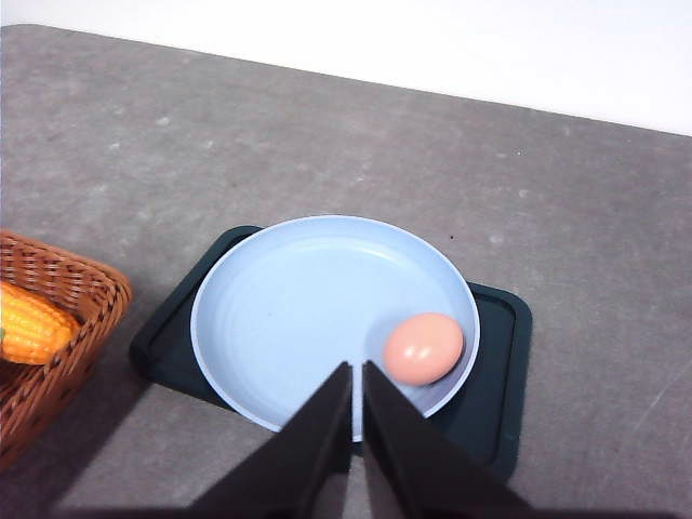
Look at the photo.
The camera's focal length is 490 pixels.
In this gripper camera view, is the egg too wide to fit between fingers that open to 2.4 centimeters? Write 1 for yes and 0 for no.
1
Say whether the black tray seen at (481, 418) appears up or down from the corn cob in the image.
down
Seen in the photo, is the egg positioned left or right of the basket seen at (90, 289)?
right
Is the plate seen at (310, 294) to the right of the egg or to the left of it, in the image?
left
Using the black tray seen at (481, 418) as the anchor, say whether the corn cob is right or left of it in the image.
left
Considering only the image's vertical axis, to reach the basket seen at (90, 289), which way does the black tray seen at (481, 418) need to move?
up
